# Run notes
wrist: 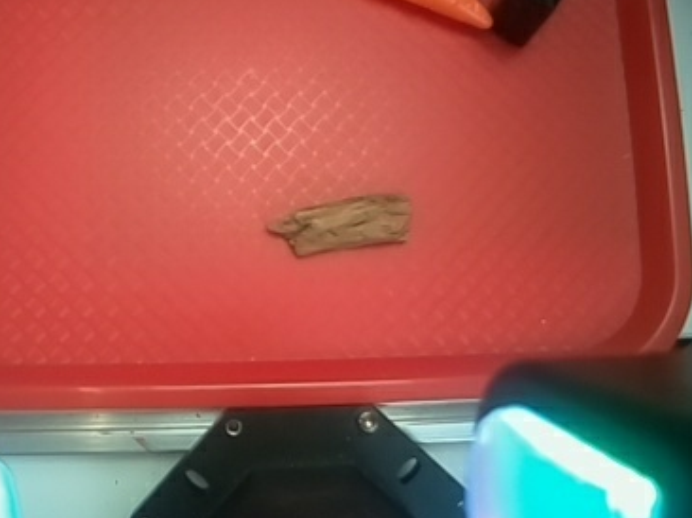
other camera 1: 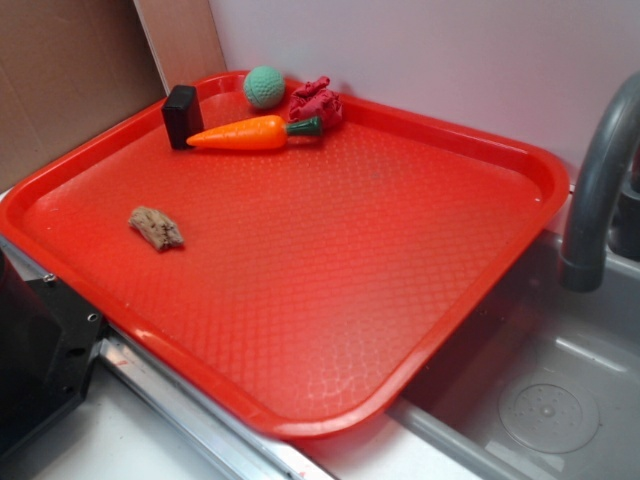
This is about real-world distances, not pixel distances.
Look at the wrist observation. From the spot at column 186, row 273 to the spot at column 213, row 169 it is 50 millimeters.
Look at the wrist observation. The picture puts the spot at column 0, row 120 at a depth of 271 millimeters.
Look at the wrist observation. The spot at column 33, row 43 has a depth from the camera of 275 millimeters.
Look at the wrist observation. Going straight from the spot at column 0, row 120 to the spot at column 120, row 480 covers 178 millimeters.
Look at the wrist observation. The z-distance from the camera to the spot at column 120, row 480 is 276 millimeters.
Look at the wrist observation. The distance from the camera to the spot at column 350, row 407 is 273 millimeters.
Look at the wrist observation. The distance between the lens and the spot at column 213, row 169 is 287 millimeters.
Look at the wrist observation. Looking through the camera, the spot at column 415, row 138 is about 305 millimeters away.
